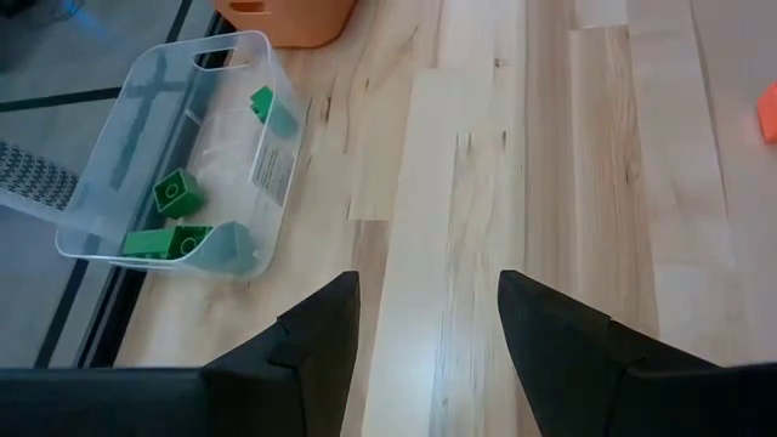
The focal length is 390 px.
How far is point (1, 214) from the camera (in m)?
1.892
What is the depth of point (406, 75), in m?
0.364
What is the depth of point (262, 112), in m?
0.343
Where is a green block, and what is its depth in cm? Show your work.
Position in the image: (179, 196)
Edges: (158, 208), (197, 183)
Size in the image = √((197 - 158)² + (208 - 183)²) = 46 px
Actual size ≈ 4.0 cm
Depth = focal length × actual size / size in the image = 390 × 4.0 / 46 = 33.9 cm
